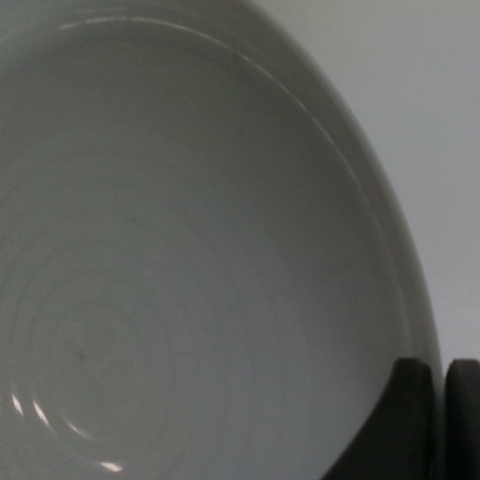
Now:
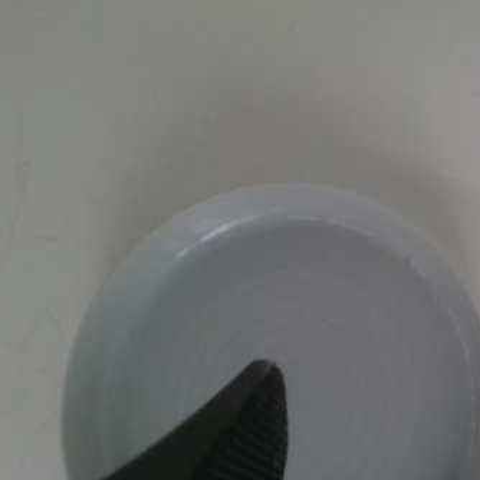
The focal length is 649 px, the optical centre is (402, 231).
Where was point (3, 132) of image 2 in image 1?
out of view
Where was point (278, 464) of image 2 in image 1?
on the gripper
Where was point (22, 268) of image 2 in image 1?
out of view
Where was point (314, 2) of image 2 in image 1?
out of view
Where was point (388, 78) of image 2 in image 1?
out of view
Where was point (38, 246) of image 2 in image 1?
out of view
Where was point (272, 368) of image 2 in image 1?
on the gripper
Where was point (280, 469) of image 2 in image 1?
on the gripper
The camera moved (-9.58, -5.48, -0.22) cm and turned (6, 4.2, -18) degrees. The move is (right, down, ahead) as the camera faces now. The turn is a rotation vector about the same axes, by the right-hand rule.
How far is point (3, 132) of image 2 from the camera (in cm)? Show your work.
In image 1: out of view, so can't triangulate
Estimated depth ≈ 32.1 cm
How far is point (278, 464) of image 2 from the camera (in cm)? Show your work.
In image 1: it moves with the camera, so can't triangulate
Estimated depth ≈ 11.4 cm
